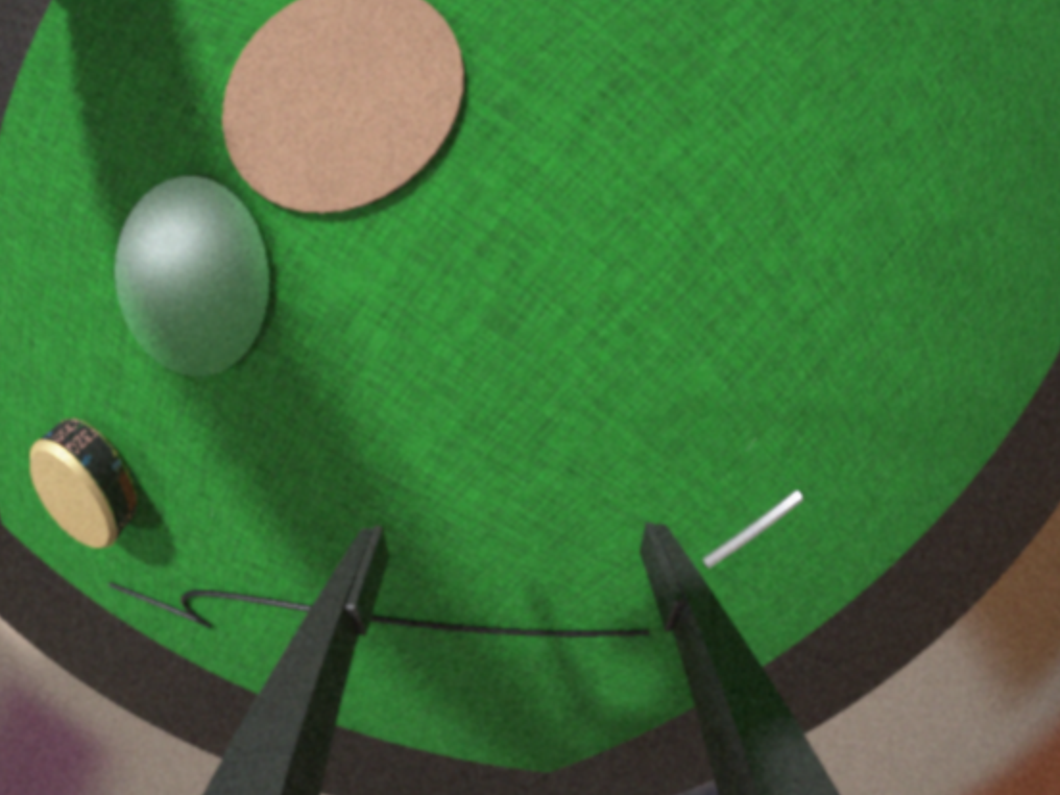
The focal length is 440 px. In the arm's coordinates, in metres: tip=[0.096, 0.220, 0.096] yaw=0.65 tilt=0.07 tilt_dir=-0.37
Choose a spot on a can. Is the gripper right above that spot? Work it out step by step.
Can: pixel (83, 482)
Spot straight below the gripper: (503, 379)
Offset right in the image ~ -0.245 m
Offset up in the image ~ -0.027 m
Image right, in the arm's axes = (cos(yaw), sin(yaw)) = (cos(0.65), sin(0.65)) = (0.796, 0.605)
Image up, in the arm's axes = (-sin(yaw), cos(yaw)) = (-0.605, 0.796)
Move = offset right * image right + offset up * image up = -0.245 * (0.796, 0.605) + (-0.027) * (-0.605, 0.796) = (-0.179, -0.170) m
Goal = tip + move = (0.096, 0.220) + (-0.179, -0.170) = (-0.083, 0.050) m
Length of the move = sqrt((-0.179)**2 + (-0.170)**2) = 0.247 m
Lined up (within 0.02 m)? 0.247 >= 0.02, so no
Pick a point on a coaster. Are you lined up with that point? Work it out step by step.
Coaster: pixel (342, 96)
Spot straight below the gripper: (503, 379)
Offset right in the image ~ -0.057 m
Offset up in the image ~ 0.123 m
Image right, in the arm's axes = (cos(yaw), sin(yaw)) = (cos(0.65), sin(0.65)) = (0.796, 0.605)
Image up, in the arm's axes = (-sin(yaw), cos(yaw)) = (-0.605, 0.796)
Move = offset right * image right + offset up * image up = -0.057 * (0.796, 0.605) + 0.123 * (-0.605, 0.796) = (-0.120, 0.063) m
Goal = tip + move = (0.096, 0.220) + (-0.120, 0.063) = (-0.024, 0.283) m
Length of the move = sqrt((-0.120)**2 + 0.063**2) = 0.136 m
Lined up (within 0.02 m)? 0.136 >= 0.02, so no
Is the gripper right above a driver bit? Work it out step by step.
Driver bit: pixel (753, 529)
Spot straight below the gripper: (503, 379)
Offset right in the image ~ 0.151 m
Offset up in the image ~ -0.099 m
Image right, in the arm's axes = (cos(yaw), sin(yaw)) = (cos(0.65), sin(0.65)) = (0.796, 0.605)
Image up, in the arm's axes = (-sin(yaw), cos(yaw)) = (-0.605, 0.796)
Move = offset right * image right + offset up * image up = 0.151 * (0.796, 0.605) + (-0.099) * (-0.605, 0.796) = (0.180, 0.013) m
Goal = tip + move = (0.096, 0.220) + (0.180, 0.013) = (0.276, 0.233) m
Length of the move = sqrt(0.180**2 + 0.013**2) = 0.180 m
Lined up (within 0.02 m)? 0.180 >= 0.02, so no
